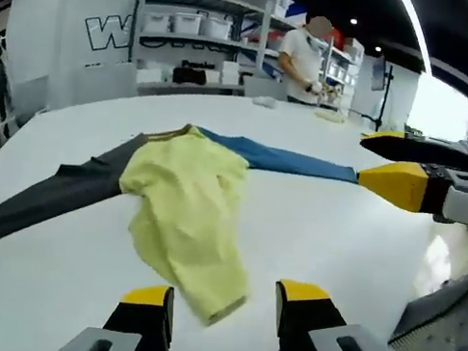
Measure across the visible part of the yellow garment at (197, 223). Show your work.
Physical size: about 12.7 cm
Edge pixels: (131, 223), (235, 224)
Size in pixels = sqrt((235 - 131)^2 + (224 - 223)^2) = 104 px
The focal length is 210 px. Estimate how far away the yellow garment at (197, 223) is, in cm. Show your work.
Depth = focal length * physical size / size in pixels = 210 * 12.7 / 104 = 25.6 cm
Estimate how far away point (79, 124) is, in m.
0.506
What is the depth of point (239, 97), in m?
1.132
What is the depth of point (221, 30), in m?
1.712
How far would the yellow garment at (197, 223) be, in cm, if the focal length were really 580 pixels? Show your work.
Depth = focal length * physical size / size in pixels = 580 * 12.7 / 104 = 70.8 cm
